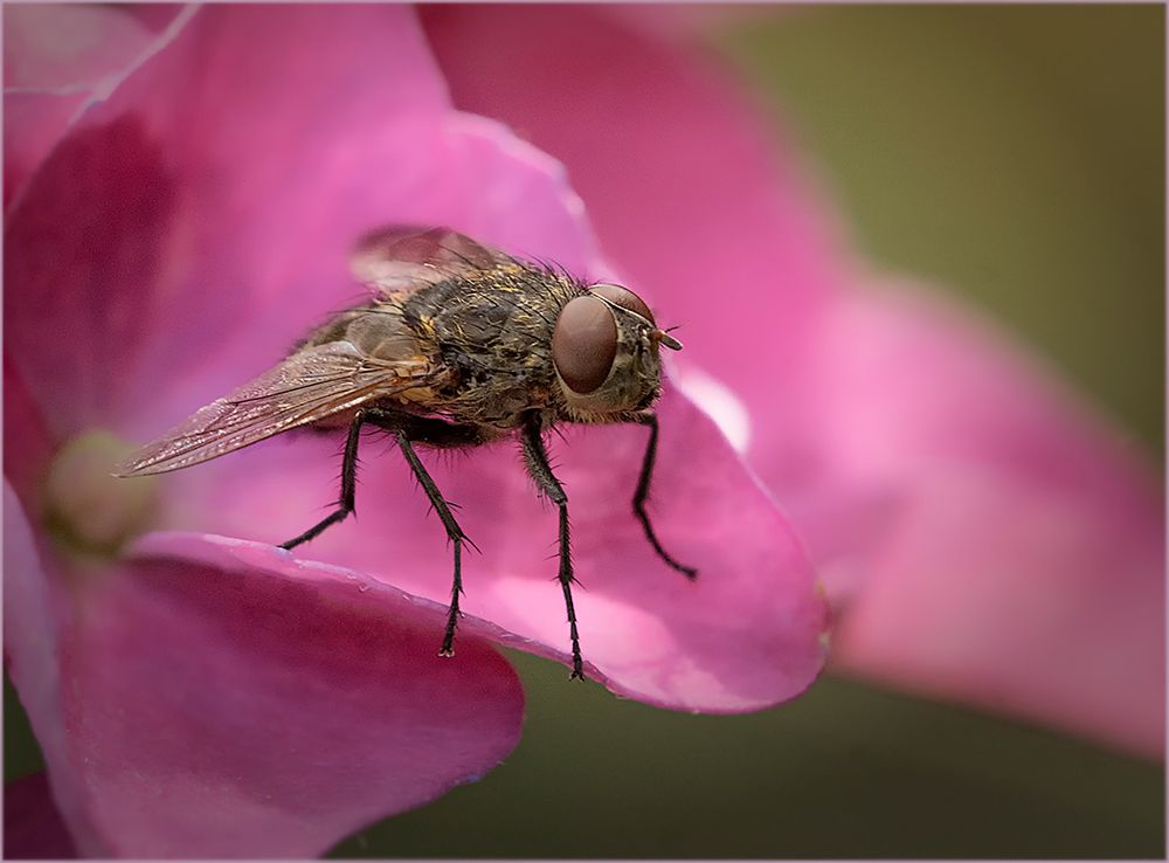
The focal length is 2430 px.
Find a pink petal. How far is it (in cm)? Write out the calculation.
Location: (614, 559)
Opposite edges: (165, 480), (824, 610)
Apparent size = √((824 - 165)² + (610 - 480)²) = 672 px
Physical size ≈ 1.0 cm
Depth = focal length × physical size / apparent size = 2430 × 1.0 / 672 = 3.6 cm
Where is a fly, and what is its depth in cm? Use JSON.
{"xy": [450, 378], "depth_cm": 3.8}
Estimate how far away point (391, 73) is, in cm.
4.0
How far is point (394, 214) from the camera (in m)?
0.040
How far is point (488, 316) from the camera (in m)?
0.038
